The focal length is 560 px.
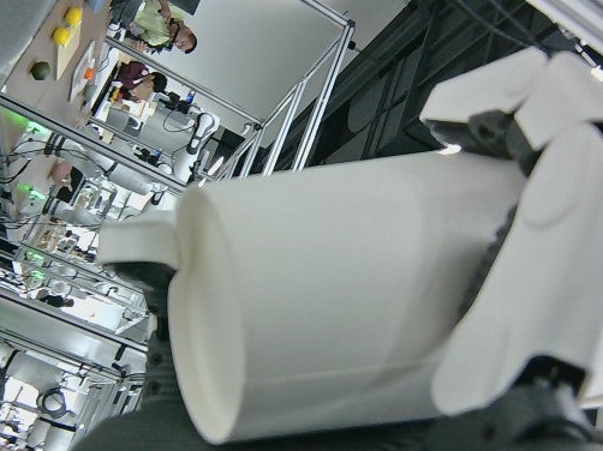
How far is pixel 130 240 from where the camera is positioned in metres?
0.135

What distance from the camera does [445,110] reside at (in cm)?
12.6

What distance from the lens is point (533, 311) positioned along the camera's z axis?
0.088m

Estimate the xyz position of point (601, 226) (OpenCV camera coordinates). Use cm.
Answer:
(4.6, 0.0, 8.7)

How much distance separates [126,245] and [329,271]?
0.058 m

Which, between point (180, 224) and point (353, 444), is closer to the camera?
point (353, 444)

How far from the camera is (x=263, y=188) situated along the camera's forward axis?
0.382ft

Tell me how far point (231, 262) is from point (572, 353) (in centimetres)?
5.9

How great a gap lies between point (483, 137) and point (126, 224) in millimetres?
86

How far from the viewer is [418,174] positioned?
0.116m

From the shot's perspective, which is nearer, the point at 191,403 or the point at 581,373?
the point at 581,373

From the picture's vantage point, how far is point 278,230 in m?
0.107

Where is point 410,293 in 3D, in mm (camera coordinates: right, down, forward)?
(20, 13, 104)

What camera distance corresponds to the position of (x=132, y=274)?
5.37 inches

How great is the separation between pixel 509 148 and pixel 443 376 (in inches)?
1.75

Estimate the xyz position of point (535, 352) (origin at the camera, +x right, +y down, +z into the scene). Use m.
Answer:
(0.036, 0.019, 0.086)

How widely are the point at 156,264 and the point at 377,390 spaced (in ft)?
0.197

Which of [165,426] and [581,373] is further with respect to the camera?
[165,426]

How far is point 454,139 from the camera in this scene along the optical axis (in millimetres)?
126

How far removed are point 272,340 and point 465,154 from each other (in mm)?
60

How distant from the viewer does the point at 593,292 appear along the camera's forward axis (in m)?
0.088
